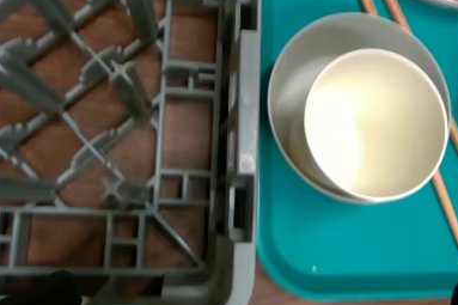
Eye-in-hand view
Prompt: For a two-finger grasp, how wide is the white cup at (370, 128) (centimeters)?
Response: 7.5cm

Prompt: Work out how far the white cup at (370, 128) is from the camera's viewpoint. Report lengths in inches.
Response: 7.7in

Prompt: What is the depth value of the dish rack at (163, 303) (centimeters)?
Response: 18.2cm

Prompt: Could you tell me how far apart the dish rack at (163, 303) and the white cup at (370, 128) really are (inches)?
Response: 5.2in

